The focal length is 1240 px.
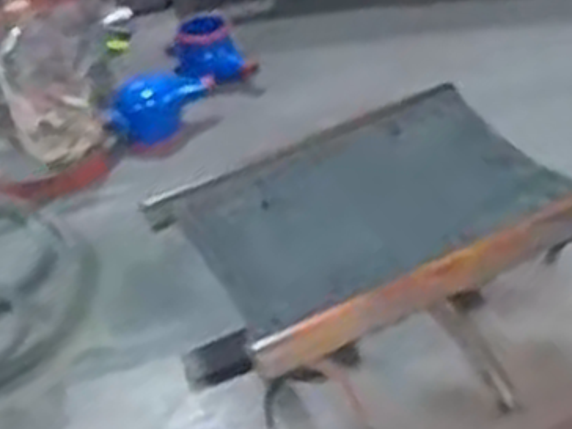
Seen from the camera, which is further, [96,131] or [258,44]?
[258,44]

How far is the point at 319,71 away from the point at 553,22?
14.01 inches

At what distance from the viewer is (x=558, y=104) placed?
167.3 centimetres

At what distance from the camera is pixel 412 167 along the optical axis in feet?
3.64

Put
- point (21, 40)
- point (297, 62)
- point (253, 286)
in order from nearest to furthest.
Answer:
point (253, 286) < point (21, 40) < point (297, 62)

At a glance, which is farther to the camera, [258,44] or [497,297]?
[258,44]

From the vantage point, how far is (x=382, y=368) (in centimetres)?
121.6

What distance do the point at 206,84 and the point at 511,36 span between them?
448 mm

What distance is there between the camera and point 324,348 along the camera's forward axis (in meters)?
0.95

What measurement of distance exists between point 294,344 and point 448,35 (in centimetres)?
92.8

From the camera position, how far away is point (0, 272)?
4.687ft

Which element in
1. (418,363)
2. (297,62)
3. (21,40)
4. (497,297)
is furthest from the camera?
(297,62)

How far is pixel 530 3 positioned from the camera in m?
1.81

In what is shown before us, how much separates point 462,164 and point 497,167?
31 mm

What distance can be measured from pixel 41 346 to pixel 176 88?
1.549 feet

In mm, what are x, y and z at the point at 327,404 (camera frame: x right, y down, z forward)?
(40, 179, 1186)

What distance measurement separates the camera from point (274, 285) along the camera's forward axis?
3.317 feet

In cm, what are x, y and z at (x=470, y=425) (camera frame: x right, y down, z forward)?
(17.0, 19.3, 114.9)

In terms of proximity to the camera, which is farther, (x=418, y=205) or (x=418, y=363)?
(x=418, y=363)

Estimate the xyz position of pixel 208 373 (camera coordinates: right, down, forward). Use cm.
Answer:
(-7.6, 15.5, 123.0)

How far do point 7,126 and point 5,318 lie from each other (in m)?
0.31

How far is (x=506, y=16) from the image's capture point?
179.9cm

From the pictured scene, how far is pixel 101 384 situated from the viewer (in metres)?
1.26
